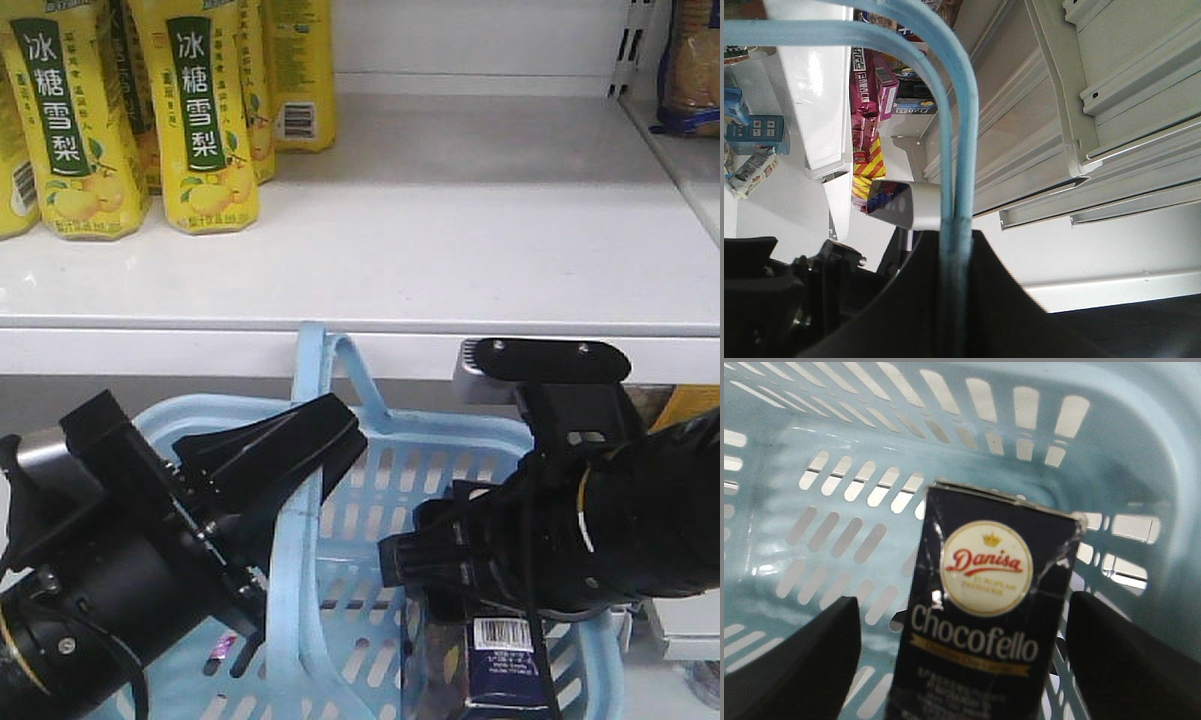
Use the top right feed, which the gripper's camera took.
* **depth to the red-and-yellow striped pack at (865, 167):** 61.0 centimetres
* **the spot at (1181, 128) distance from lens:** 31.7 centimetres
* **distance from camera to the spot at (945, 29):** 9.5 centimetres
